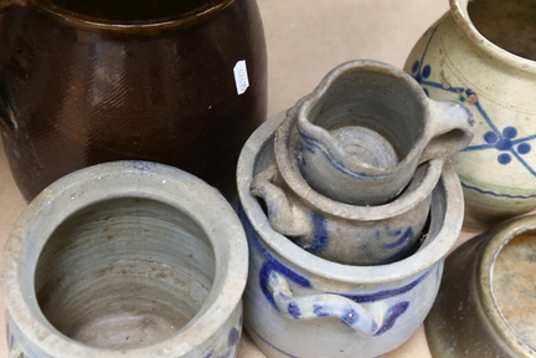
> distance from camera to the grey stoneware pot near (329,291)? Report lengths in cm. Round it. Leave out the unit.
87
